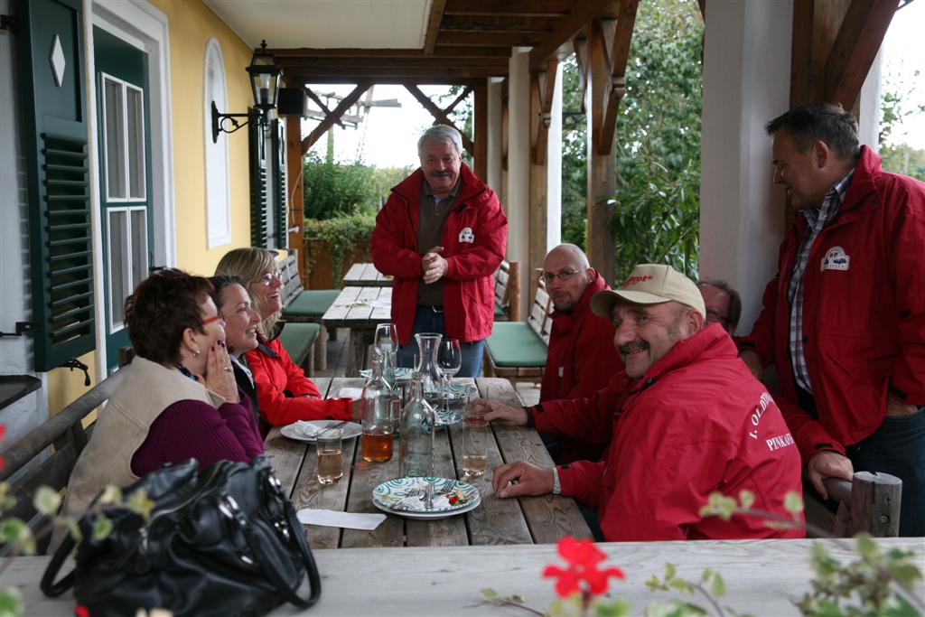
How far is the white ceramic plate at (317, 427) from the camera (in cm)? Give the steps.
Edge pixels: (279, 433), (362, 429)
Real size ~ 24.2 cm
Size in pixels = sqrt((362 - 279)**2 + (433 - 429)**2) = 83 px
Focal length ~ 910 px
Depth = focal length * real size / size in pixels = 910 * 24.2 / 83 = 265.3 cm
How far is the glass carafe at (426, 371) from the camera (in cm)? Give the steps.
Edge pixels: (430, 333), (433, 408)
Real size ~ 22.5 cm
Size in pixels = sqrt((433 - 430)**2 + (408 - 333)**2) = 75 px
Depth = focal length * real size / size in pixels = 910 * 22.5 / 75 = 273.0 cm
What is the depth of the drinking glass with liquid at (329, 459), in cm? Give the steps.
Edge pixels: (329, 427), (329, 484)
Real size ~ 13.7 cm
Size in pixels = 484 - 427 = 57 px
Depth = focal length * real size / size in pixels = 910 * 13.7 / 57 = 218.7 cm
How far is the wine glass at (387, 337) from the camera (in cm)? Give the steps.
Edge pixels: (386, 323), (386, 352)
Real size ~ 8.8 cm
Size in pixels = 352 - 323 = 29 px
Depth = focal length * real size / size in pixels = 910 * 8.8 / 29 = 276.1 cm
